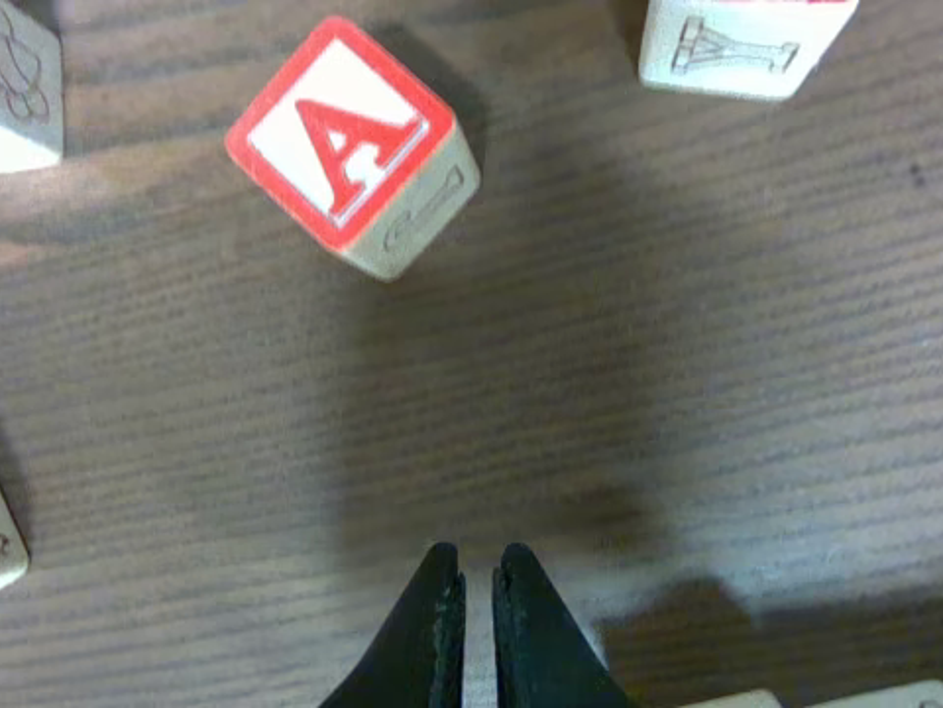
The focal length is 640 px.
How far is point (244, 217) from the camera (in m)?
0.137
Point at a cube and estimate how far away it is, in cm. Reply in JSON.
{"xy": [346, 140], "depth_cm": 10.2}
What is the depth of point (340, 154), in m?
0.103
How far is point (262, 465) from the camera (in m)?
0.134
